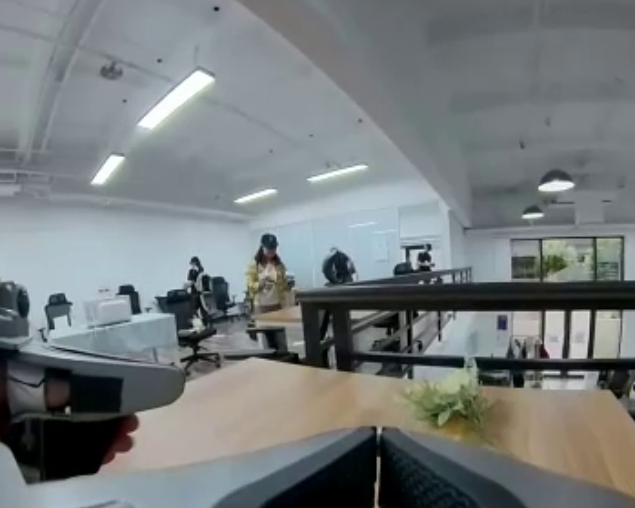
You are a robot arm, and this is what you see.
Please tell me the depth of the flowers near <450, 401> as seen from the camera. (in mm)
445 mm
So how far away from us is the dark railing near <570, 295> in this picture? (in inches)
20.2 in
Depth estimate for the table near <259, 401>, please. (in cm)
67.7 cm
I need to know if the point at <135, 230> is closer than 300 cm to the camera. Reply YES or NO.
NO
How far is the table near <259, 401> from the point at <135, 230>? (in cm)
625.2 cm
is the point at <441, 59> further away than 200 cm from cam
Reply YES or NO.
YES
